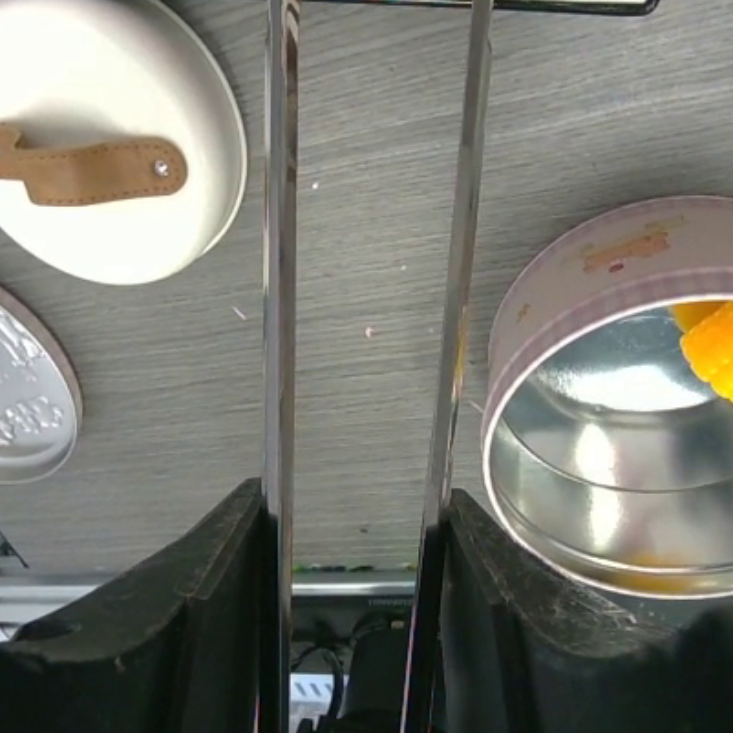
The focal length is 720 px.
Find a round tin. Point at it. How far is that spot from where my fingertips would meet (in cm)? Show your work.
Where the fingertips would meet: pixel (350, 496), depth ≈ 14.9 cm
Round tin: pixel (613, 470), depth ≈ 31.8 cm
Forward = object depth − fingertip depth = 31.8 − 14.9 = 16.9 cm
Right of the fingertips ≈ 11.4 cm
Down from the fingertips ≈ 0.8 cm
Straight-line distance = √(forward² + right² + down²) = √(16.9² + 11.4² + 0.8²) = 20.4 cm
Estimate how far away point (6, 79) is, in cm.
23.5
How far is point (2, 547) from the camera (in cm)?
49.6
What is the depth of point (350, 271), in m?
0.285
